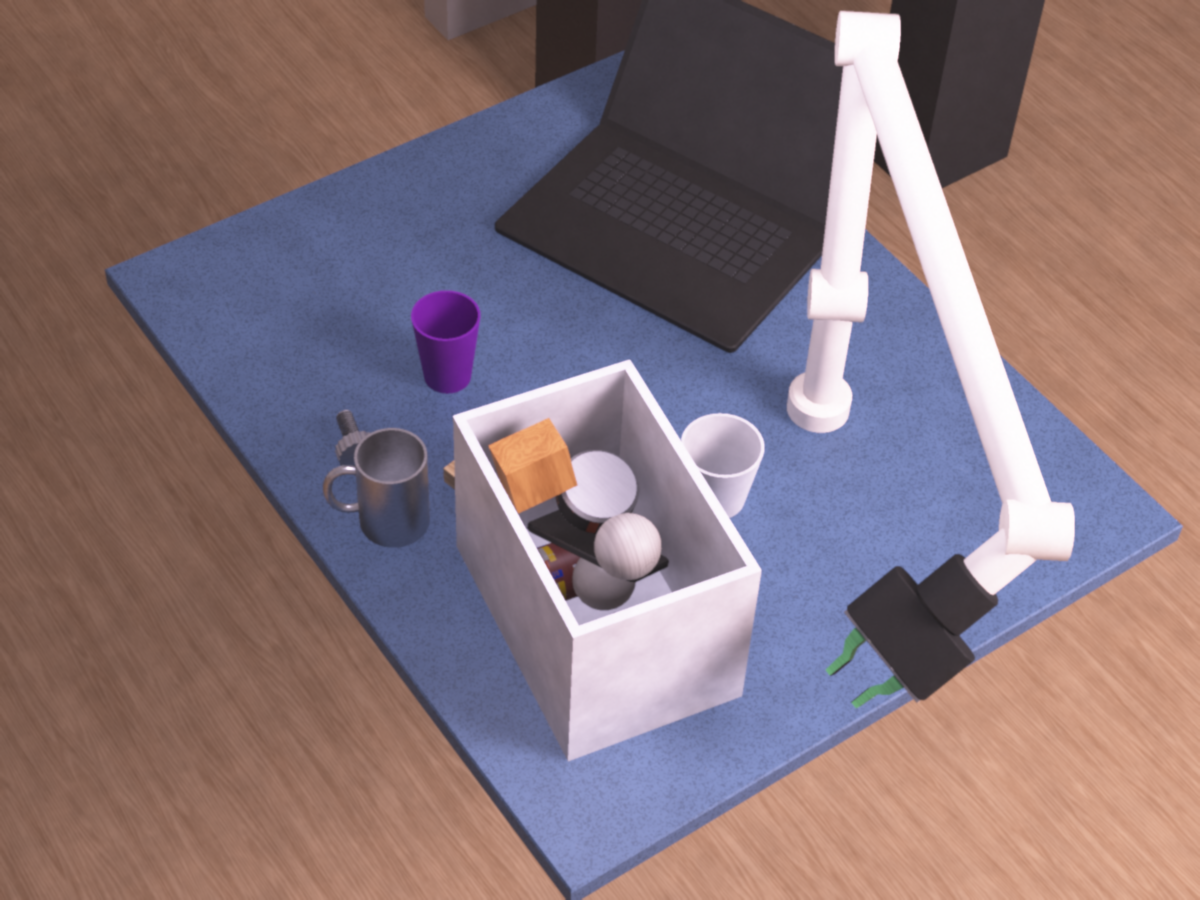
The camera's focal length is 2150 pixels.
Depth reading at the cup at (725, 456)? 2.42 meters
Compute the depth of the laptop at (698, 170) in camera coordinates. 2.75 meters
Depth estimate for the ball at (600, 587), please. 2.22 meters
